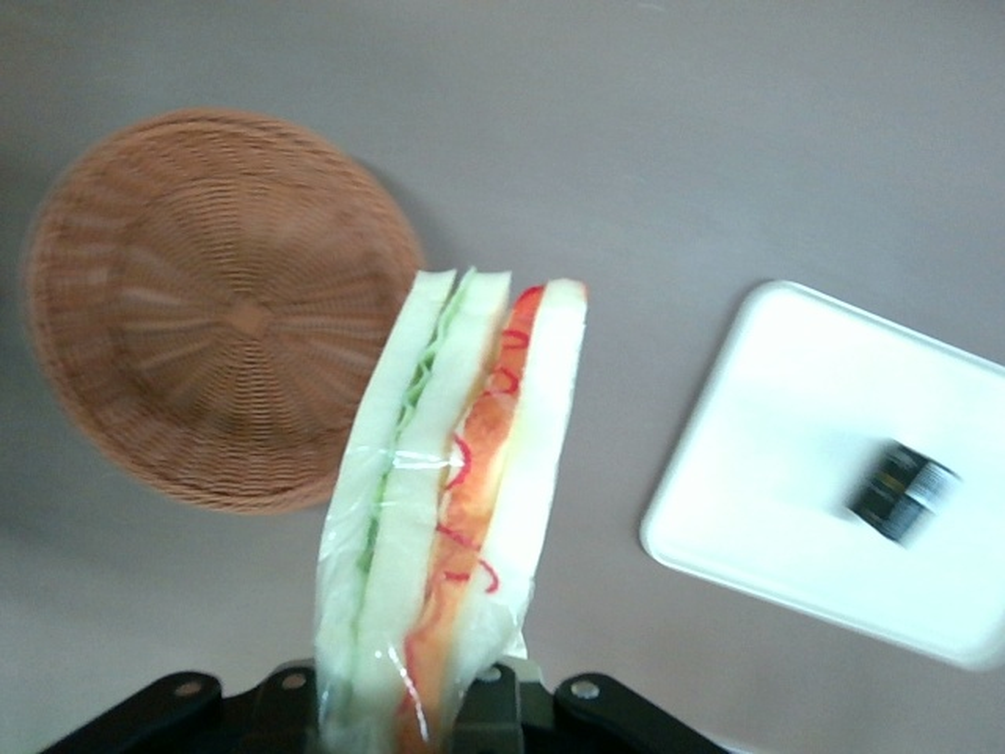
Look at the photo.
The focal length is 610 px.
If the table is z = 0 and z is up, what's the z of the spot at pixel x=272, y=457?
About 0.7 in.
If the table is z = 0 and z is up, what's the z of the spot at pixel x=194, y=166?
About 0.8 in.
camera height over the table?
About 19.5 in.
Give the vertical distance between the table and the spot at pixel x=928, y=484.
About 1.7 in.
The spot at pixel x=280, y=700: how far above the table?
About 16.1 in.
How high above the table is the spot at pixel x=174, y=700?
About 16.1 in.
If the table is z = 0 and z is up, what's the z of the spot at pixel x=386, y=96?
About 0.0 in.
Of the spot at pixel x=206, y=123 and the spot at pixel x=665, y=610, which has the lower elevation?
The spot at pixel x=665, y=610.
